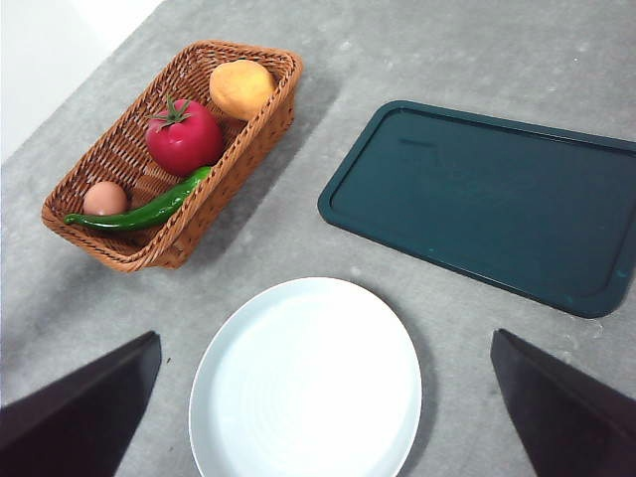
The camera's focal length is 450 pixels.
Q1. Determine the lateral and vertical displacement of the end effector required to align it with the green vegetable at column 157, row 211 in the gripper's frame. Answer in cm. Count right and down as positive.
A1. (-17.3, +7.0)

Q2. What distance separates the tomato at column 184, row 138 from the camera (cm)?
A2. 45.3

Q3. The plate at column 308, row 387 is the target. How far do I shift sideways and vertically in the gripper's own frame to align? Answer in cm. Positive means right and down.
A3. (-1.4, +16.4)

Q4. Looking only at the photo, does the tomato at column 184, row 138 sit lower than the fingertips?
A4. no

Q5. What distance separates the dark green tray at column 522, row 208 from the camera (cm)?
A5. 37.2

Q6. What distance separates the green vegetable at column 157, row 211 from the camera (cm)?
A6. 46.2

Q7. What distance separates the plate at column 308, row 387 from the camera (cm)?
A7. 35.0

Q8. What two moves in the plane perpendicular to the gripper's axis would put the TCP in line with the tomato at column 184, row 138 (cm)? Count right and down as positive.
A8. (-14.3, -0.1)

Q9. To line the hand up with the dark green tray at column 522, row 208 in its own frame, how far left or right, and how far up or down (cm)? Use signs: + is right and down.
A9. (+16.2, +4.0)

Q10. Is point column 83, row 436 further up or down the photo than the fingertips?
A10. down

